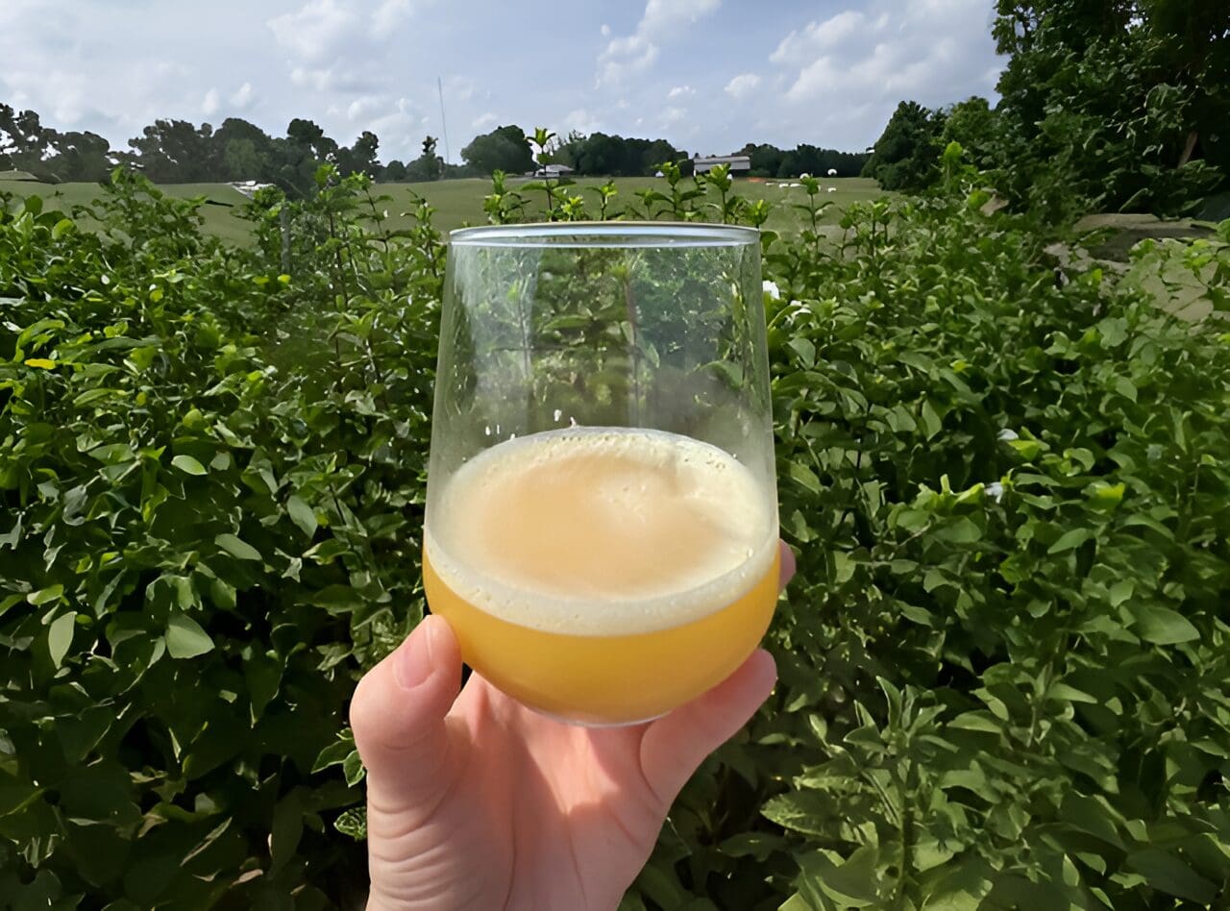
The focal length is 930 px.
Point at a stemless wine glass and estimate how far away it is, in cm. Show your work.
Pixel: (604, 462)
Opposite edges: (601, 725), (604, 223)
Span in pixels = √((604 - 601)² + (725 - 223)²) = 502 px
True span ≈ 12.4 cm
Distance = focal length × true span / span in pixels = 930 × 12.4 / 502 = 23.0 cm
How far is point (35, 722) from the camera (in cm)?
30.5
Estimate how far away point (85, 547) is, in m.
0.34
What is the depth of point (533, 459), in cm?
24.8
